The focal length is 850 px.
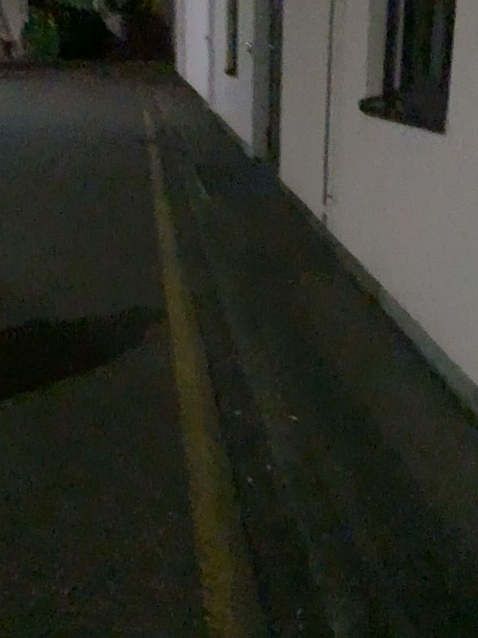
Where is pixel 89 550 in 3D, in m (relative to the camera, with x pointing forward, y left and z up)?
(2.29, 0.40, -0.62)

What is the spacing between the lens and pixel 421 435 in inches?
113

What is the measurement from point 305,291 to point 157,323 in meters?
0.79

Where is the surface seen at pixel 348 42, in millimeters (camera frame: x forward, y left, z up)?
(4458, -589, 1471)

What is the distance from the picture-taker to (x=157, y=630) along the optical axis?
200 cm

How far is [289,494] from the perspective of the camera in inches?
101

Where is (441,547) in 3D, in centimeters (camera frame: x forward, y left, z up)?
(227, -53, -60)

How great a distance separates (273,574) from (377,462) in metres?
0.63

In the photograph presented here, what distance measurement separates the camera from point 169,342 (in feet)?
12.3

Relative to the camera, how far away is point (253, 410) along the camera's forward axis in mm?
3123

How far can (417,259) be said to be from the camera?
3568 millimetres

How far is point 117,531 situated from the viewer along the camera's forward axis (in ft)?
7.85

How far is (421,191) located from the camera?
3.51 metres

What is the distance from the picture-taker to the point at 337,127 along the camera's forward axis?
15.8ft
